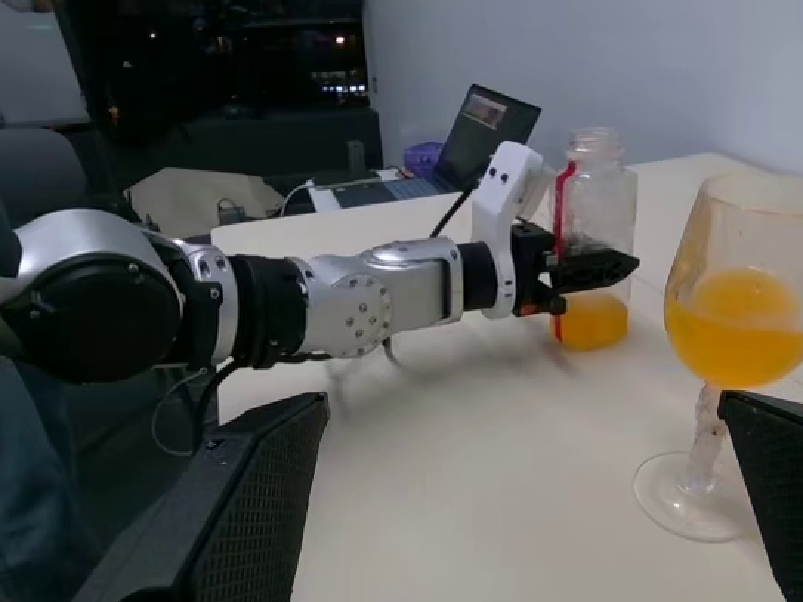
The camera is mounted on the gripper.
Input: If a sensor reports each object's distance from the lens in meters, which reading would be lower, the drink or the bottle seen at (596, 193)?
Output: the drink
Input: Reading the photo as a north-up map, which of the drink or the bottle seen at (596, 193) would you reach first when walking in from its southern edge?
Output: the drink
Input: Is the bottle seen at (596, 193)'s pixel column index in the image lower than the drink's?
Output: yes
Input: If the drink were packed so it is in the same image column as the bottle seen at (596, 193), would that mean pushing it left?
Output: yes
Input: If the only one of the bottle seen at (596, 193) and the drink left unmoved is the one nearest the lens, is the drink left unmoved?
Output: yes
